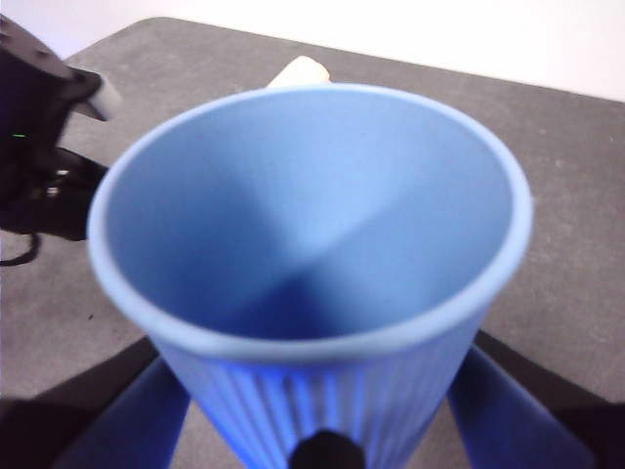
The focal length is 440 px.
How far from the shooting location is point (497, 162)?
8.1cm

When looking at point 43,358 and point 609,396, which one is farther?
point 43,358

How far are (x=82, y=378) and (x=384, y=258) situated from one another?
80mm

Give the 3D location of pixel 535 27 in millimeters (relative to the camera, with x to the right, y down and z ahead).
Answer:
(310, -296, 638)

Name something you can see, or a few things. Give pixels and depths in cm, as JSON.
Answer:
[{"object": "blue ribbed cup", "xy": [312, 265], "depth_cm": 13.8}]

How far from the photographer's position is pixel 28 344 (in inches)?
16.16

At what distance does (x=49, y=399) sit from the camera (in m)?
0.073

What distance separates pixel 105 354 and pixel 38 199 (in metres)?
0.167

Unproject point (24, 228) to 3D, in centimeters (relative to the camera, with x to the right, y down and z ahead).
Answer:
(-20.6, -0.3, 30.8)

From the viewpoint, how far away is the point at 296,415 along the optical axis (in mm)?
69

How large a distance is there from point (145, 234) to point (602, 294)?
455 mm

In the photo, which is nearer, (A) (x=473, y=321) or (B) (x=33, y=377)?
(A) (x=473, y=321)

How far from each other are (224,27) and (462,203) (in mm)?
938

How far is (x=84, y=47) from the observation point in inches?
35.98

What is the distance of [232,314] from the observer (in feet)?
0.426

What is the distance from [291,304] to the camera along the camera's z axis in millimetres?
143

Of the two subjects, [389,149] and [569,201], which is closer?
[389,149]

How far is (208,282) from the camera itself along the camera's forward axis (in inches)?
4.62
